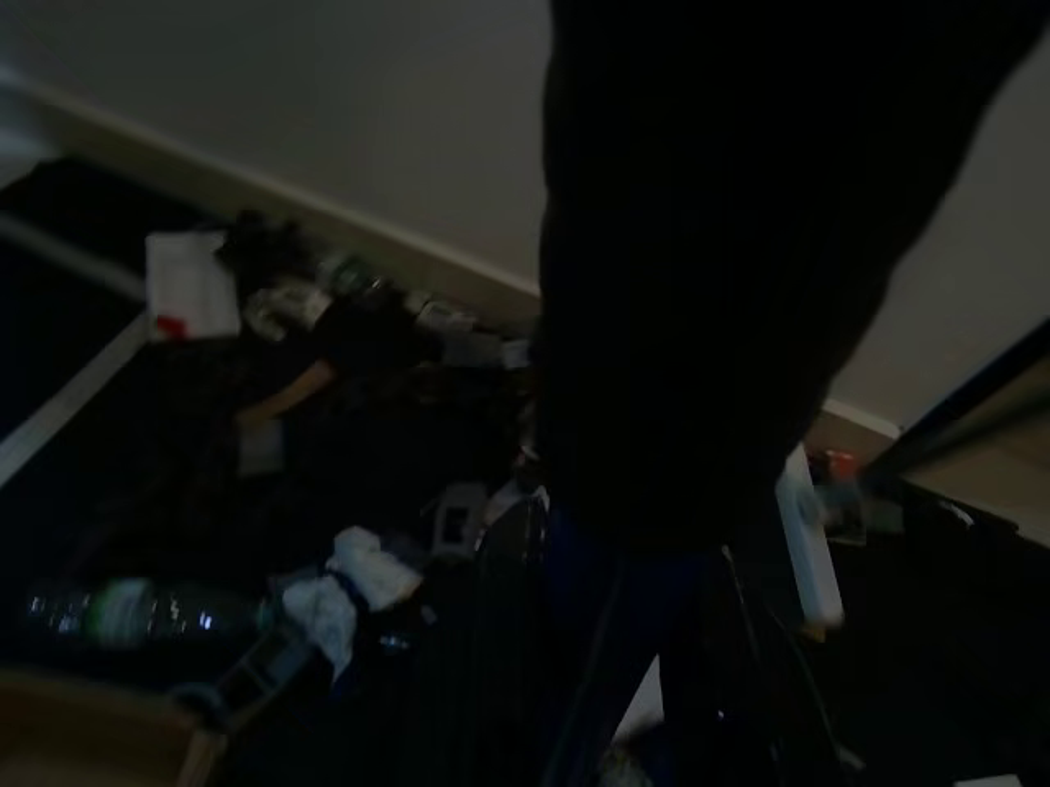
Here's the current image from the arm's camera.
Query: The plastic bottle at (128, 614) width in centimeters? No need to be exact.
Result: I'd estimate 5 centimeters.
Query: Looking at this photo, what's the depth of the plastic bottle at (128, 614) in centimeters? No need to be exact.
Result: The camera is 57 centimeters from the plastic bottle at (128, 614).
